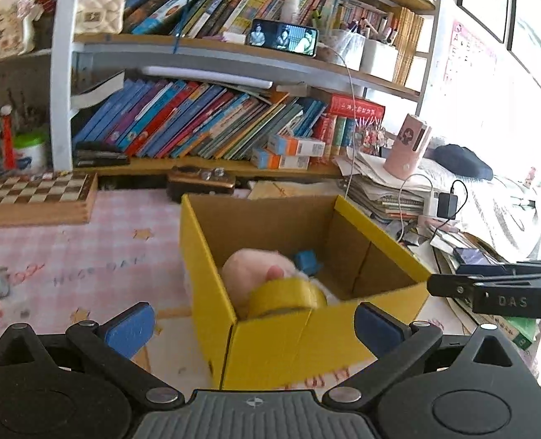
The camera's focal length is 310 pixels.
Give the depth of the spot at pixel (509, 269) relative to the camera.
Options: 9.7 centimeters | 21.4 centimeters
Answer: 21.4 centimeters
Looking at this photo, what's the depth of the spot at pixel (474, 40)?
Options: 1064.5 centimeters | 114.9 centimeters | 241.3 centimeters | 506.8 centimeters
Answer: 114.9 centimeters
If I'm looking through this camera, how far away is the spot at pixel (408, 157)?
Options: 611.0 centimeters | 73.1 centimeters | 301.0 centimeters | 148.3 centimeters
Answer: 73.1 centimeters
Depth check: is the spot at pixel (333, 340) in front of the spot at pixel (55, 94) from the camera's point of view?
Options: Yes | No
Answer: Yes
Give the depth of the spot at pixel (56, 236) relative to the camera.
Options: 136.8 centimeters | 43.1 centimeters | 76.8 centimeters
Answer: 43.1 centimeters
